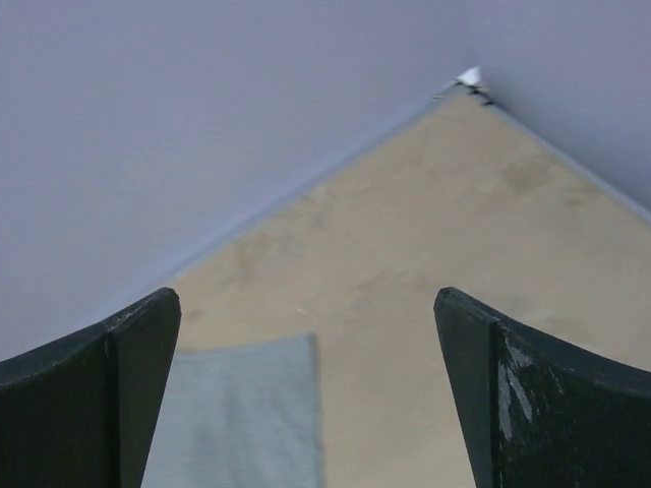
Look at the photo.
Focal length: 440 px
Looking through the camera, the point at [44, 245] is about 48.2 cm away.
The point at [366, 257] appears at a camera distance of 43.9 cm.
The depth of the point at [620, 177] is 38.9 cm.
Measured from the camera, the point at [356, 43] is 46.4 cm away.
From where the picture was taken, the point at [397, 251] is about 42.8 cm away.
